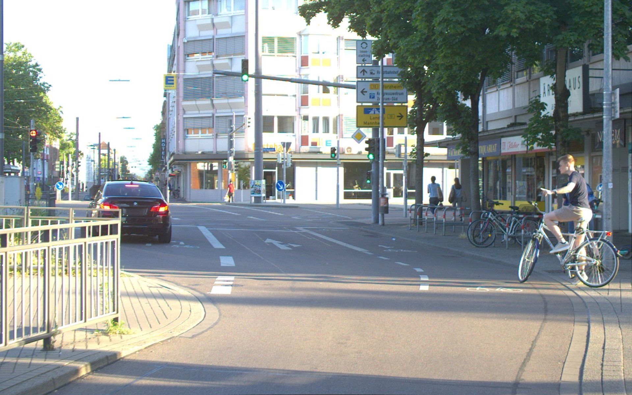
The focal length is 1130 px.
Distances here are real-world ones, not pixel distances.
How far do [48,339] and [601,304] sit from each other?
764cm

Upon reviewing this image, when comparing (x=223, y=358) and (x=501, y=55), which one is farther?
(x=501, y=55)

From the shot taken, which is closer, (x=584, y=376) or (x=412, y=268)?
(x=584, y=376)

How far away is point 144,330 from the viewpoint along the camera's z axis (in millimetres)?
10430

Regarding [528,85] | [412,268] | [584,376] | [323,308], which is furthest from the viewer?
[528,85]

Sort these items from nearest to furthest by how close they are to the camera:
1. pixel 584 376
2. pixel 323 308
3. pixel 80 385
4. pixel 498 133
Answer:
1. pixel 80 385
2. pixel 584 376
3. pixel 323 308
4. pixel 498 133

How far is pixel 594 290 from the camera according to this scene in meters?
16.0

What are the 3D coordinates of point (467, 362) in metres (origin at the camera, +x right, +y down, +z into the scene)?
(1.26, 1.38, 9.27)

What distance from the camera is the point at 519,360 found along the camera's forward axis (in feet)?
31.4

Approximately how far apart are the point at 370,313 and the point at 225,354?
3425mm

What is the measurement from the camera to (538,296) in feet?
48.6

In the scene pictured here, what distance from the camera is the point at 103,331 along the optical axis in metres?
10.2

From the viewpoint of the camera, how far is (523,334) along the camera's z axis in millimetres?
11069

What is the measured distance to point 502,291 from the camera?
50.9 feet

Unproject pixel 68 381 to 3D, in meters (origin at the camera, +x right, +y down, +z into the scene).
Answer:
(-1.67, 1.27, 7.67)

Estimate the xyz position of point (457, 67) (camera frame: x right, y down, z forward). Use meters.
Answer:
(3.50, -3.05, 27.55)

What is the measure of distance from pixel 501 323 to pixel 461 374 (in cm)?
330

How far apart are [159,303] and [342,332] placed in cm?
277

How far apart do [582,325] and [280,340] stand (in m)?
3.52

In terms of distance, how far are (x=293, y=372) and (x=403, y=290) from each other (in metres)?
6.84

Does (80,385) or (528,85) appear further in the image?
(528,85)

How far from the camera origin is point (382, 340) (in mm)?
10378

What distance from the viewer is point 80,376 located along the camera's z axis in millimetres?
7983
